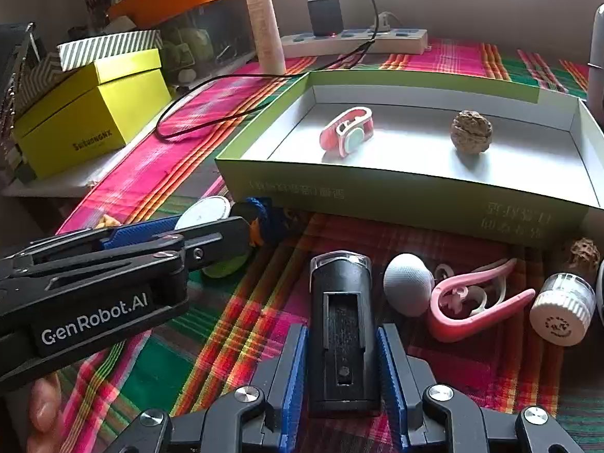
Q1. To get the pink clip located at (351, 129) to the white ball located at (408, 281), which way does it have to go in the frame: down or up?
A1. Down.

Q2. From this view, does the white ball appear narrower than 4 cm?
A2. Yep.

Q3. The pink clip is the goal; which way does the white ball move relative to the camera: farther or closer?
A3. Farther.

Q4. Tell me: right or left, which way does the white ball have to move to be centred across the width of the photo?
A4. Left.

